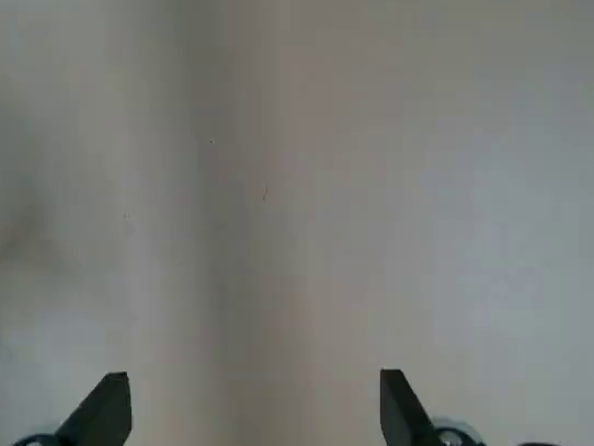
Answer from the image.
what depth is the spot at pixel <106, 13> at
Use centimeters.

53 cm

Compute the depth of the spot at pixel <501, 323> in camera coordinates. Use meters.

0.59 m

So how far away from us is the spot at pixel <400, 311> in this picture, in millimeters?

583 mm

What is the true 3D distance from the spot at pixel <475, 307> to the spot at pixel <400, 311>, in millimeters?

101 mm

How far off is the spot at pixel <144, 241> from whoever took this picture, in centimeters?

57 cm

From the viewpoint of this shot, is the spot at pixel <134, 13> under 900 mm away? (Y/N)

Y

